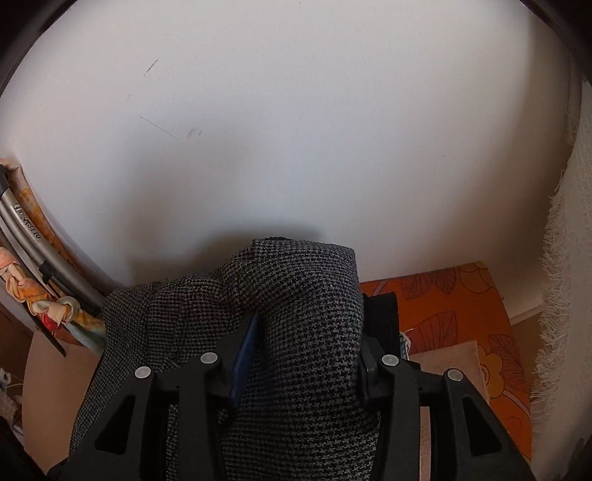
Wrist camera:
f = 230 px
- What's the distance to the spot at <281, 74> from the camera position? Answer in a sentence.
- The spot at <281, 74> sits 7.7 cm from the camera.
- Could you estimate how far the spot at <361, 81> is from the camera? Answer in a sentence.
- The estimated depth of the spot at <361, 81> from the camera is 7.8 cm.
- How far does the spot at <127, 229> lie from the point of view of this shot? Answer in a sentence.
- From the viewpoint of this photo, the spot at <127, 229> is 14.5 cm away.
